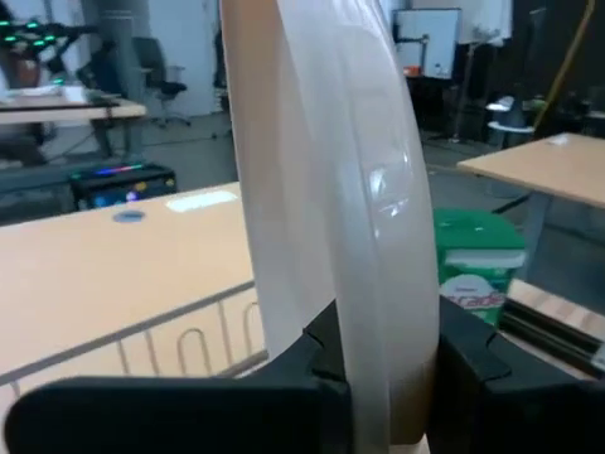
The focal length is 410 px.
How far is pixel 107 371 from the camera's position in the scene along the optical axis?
0.56m

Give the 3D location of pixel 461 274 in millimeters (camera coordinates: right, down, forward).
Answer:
(203, 60, 499)

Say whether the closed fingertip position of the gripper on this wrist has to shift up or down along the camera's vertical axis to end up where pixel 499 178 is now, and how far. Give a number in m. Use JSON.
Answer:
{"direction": "up", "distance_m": 0.255}

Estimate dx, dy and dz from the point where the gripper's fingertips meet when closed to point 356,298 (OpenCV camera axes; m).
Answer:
(-0.014, -0.009, -0.044)

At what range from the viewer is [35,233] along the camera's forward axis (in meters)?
0.96

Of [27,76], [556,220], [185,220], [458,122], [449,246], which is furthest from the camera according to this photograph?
[458,122]

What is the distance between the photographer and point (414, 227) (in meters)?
0.07

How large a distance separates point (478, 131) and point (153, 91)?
3.72 metres

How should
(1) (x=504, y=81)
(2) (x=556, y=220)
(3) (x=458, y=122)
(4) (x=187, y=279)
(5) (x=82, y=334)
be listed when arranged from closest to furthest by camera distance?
1. (5) (x=82, y=334)
2. (4) (x=187, y=279)
3. (2) (x=556, y=220)
4. (1) (x=504, y=81)
5. (3) (x=458, y=122)

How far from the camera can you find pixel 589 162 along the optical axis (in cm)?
217.9

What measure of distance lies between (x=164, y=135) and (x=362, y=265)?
16.771 feet

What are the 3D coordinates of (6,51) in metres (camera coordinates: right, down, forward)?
(-1.502, -0.900, 2.261)

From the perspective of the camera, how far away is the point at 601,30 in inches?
124.23

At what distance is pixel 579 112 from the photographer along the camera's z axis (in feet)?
10.79

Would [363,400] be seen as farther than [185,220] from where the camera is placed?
No

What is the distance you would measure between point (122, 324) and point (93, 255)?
0.906 feet

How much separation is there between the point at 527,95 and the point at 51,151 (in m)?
3.95

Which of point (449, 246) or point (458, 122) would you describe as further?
point (458, 122)

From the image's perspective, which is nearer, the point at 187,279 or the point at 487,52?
the point at 187,279

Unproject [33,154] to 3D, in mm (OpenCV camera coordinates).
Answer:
(-1745, -473, 2856)

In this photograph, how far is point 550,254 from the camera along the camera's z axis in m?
2.62

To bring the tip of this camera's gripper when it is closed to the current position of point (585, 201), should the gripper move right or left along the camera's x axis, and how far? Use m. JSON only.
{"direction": "right", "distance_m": 1.154}

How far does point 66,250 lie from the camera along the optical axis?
2.928 feet

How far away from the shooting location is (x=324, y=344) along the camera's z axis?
0.07 metres

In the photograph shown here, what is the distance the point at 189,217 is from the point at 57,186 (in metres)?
1.49

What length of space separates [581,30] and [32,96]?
3969 mm

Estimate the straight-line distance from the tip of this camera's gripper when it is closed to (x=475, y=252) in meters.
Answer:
0.42
